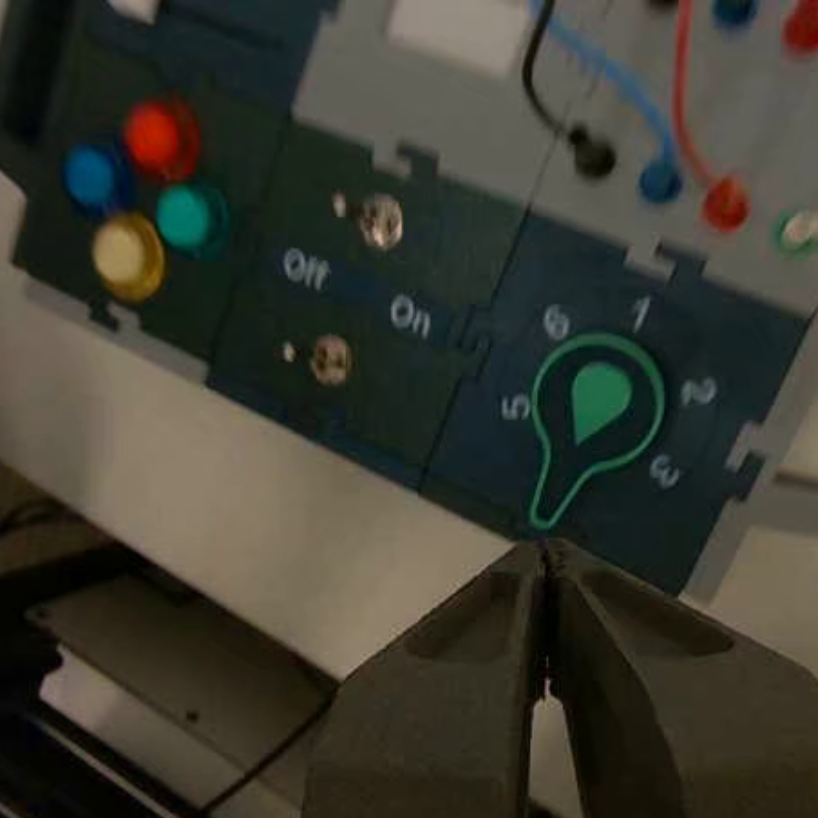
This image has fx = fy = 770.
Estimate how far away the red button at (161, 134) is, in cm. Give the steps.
Actual size ≈ 2.8 cm
Edges: (161, 100), (161, 176)
Size in the image = 176 - 100 = 76 px
Distance from the camera = focal length * actual size / size in the image = 770 * 2.8 / 76 = 28.4 cm
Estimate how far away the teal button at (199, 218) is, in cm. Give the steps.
Actual size ≈ 2.7 cm
Edges: (156, 218), (225, 218)
Size in the image = 225 - 156 = 69 px
Distance from the camera = focal length * actual size / size in the image = 770 * 2.7 / 69 = 30.1 cm
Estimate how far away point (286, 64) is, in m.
0.28
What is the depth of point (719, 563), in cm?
25.7
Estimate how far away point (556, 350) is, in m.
0.27
